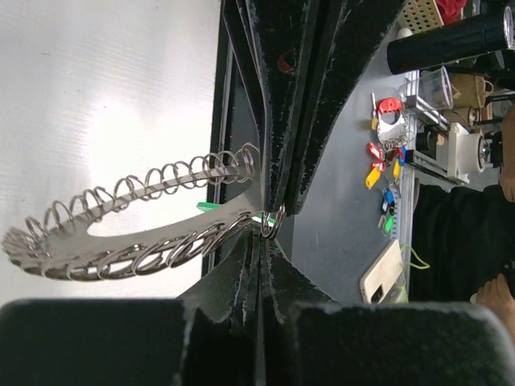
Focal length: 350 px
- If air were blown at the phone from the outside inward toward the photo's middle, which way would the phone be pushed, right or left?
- Left
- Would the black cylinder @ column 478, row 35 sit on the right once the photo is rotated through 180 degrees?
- No
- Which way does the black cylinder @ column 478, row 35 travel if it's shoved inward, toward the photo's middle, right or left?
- Left
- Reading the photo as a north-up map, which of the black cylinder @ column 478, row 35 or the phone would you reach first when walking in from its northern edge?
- The black cylinder
